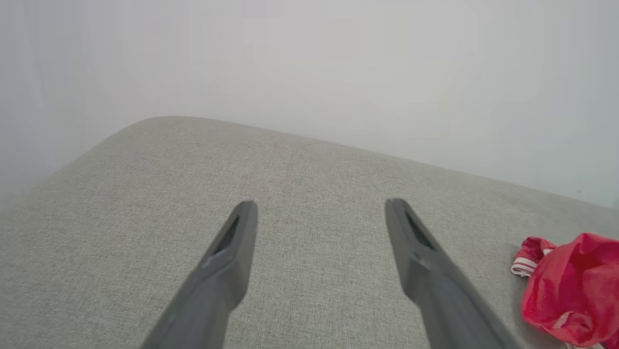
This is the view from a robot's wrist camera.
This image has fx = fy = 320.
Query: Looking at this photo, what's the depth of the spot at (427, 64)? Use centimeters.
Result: It's 59.4 cm away.
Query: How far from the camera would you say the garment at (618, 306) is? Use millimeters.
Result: The camera is 209 mm from the garment at (618, 306).
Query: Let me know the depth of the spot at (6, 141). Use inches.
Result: The depth is 27.6 in.
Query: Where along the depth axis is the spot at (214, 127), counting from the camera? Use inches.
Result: Close to 19.7 in.
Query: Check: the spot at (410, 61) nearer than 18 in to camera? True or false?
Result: false
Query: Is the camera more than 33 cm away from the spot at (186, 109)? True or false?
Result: true
